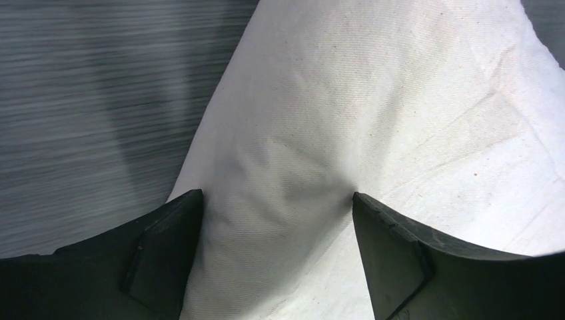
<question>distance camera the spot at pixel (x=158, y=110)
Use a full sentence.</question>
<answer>The camera is separated from the spot at pixel (x=158, y=110) by 15.3cm.</answer>
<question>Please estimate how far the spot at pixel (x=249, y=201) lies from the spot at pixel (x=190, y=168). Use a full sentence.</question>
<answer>The spot at pixel (x=249, y=201) and the spot at pixel (x=190, y=168) sit about 4.1cm from each other.</answer>
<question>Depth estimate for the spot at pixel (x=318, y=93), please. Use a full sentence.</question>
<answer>The image puts the spot at pixel (x=318, y=93) at a depth of 13.5cm.</answer>
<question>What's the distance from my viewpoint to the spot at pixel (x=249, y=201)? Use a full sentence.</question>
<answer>The z-distance from the camera to the spot at pixel (x=249, y=201) is 13.4cm.</answer>
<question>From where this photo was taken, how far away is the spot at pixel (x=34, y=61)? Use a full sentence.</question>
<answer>In this image, the depth of the spot at pixel (x=34, y=61) is roughly 12.6cm.</answer>
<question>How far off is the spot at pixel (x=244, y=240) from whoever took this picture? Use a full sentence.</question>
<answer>Looking through the camera, the spot at pixel (x=244, y=240) is about 13.5cm away.</answer>
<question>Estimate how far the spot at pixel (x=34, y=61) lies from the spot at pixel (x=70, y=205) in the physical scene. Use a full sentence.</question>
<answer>The estimated distance from the spot at pixel (x=34, y=61) to the spot at pixel (x=70, y=205) is 7.1cm.</answer>
